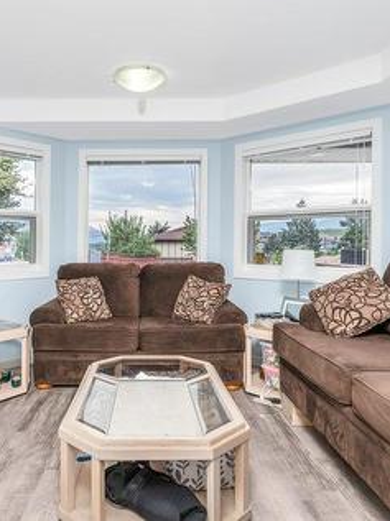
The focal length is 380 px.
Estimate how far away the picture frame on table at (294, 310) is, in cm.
309.8
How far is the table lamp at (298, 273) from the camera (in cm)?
292.6
